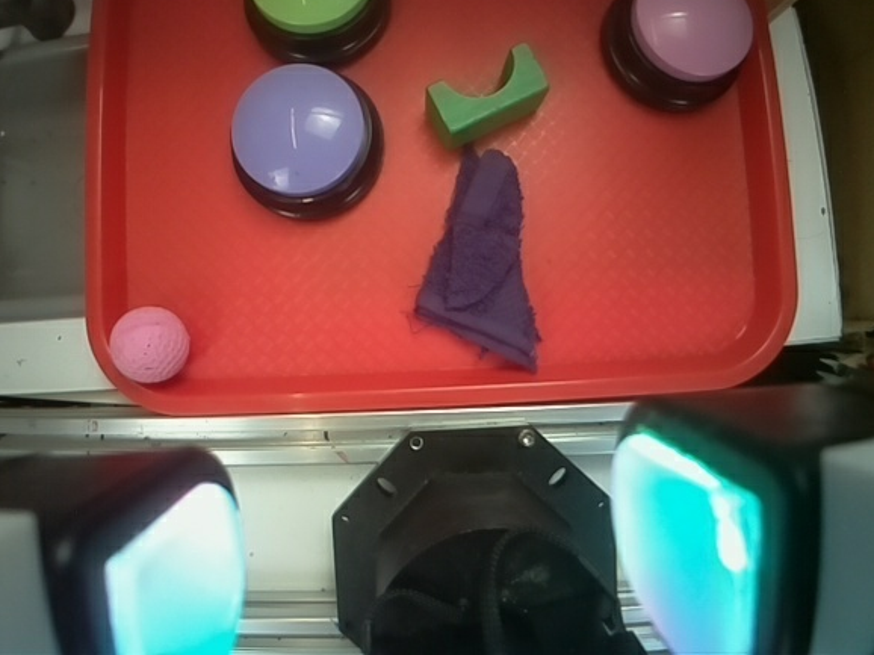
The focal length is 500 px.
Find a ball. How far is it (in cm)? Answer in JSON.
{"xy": [148, 345], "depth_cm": 25.4}
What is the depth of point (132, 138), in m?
0.300
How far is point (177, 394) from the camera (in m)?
0.275
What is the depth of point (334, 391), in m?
0.281
